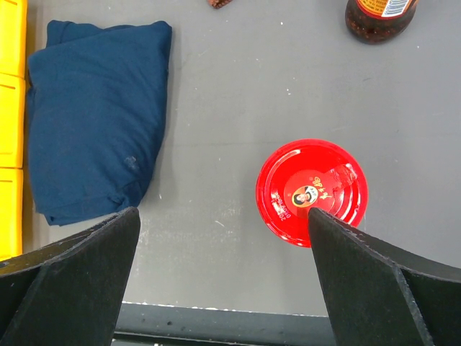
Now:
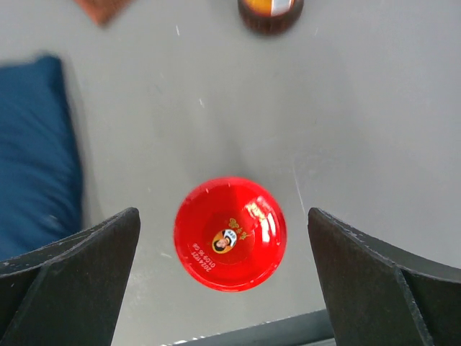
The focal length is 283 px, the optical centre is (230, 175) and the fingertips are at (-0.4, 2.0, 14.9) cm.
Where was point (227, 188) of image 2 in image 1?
[318, 149]
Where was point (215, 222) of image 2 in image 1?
[300, 178]
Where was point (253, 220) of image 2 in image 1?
[337, 183]
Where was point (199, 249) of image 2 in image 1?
[279, 198]
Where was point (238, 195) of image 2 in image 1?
[327, 158]
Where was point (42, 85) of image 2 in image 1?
[152, 46]
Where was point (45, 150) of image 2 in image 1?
[141, 101]
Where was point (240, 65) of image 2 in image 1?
[334, 64]
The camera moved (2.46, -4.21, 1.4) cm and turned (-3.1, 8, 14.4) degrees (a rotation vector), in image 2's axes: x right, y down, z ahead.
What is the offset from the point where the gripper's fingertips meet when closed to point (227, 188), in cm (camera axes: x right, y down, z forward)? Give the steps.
Same point in image 1: (318, 149)
Lens distortion: small
With the camera's turn undone = (318, 149) rotated by (3.1, -8, -14.4) degrees = (266, 119)
Parallax in y = 119 - 188 = -69 px
Pixels from centre = 119 - 175 = -56 px
Depth = (focal length * move down - pixels from centre * move ahead) / parallax = (283 * (-4.21) - (-56) * 1.4) / (-69) = (-1191.43 - (-78.4)) / (-69) = -1113.03 / (-69) = 16.1 cm
Right of the camera = (x - centre x) * depth / focal length = (227 - 230) * 16.1 / 283 = -0.2 cm
Down from the camera = (y - centre y) * depth / focal length = (188 - 175) * 16.1 / 283 = 0.7 cm
Offset = (right, down, depth) - fingertips = (-0.2, 0.7, 16.1) - (-0.4, 2.0, 14.9) = (0.2, -1.3, 1.2) cm
Between the fingers? no
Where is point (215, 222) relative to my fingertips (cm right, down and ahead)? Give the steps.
Same point in image 1: (300, 178)
Lens distortion: small
With the camera's turn undone = (300, 178) rotated by (3.1, -8, -14.4) degrees = (256, 151)
Parallax in y = 151 - 222 = -71 px
Pixels from centre = 151 - 175 = -24 px
Depth = (focal length * move down - pixels from centre * move ahead) / parallax = (283 * (-4.21) - (-24) * 1.4) / (-71) = (-1191.43 - (-33.6)) / (-71) = -1157.83 / (-71) = 16.3 cm
Right of the camera = (x - centre x) * depth / focal length = (215 - 230) * 16.3 / 283 = -0.9 cm
Down from the camera = (y - centre y) * depth / focal length = (222 - 175) * 16.3 / 283 = 2.7 cm
Offset = (right, down, depth) - fingertips = (-0.9, 2.7, 16.3) - (-0.4, 2.0, 14.9) = (-0.5, 0.7, 1.4) cm
Between the fingers? maybe
